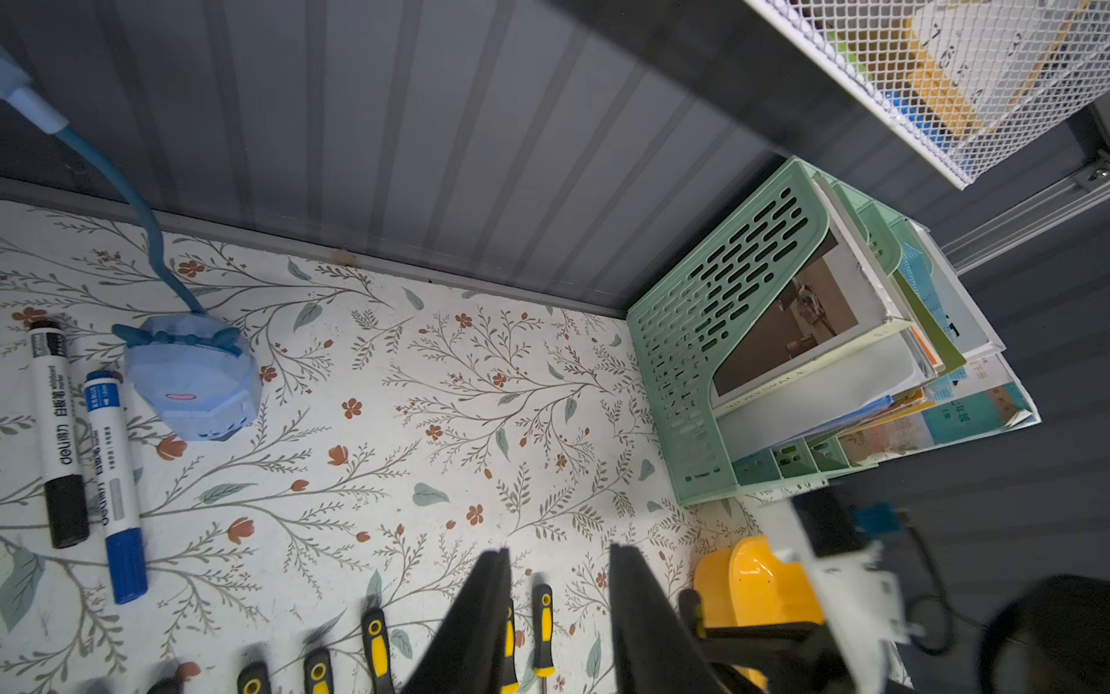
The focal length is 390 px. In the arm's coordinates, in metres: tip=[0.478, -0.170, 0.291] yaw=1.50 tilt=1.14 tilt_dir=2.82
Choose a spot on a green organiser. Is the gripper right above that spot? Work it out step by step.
Green organiser: pixel (695, 314)
Spot straight below the gripper: (388, 612)
Error right in the image: about 0.267 m
Error up in the image: about 0.278 m
Image right, in the arm's axes = (cos(yaw), sin(yaw)) = (cos(1.50), sin(1.50)) = (0.071, 0.997)
Image up, in the arm's axes = (-sin(yaw), cos(yaw)) = (-0.997, 0.071)
Move = error right * image right + error up * image up = 0.267 * (0.071, 0.997) + 0.278 * (-0.997, 0.071) = (-0.258, 0.286) m
Target = tip + move = (0.478, -0.170) + (-0.258, 0.286) = (0.220, 0.116) m
Distance to move = sqrt((-0.258)^2 + 0.286^2) = 0.385 m
Lined up (within 0.02 m)? 0.385 >= 0.02, so no
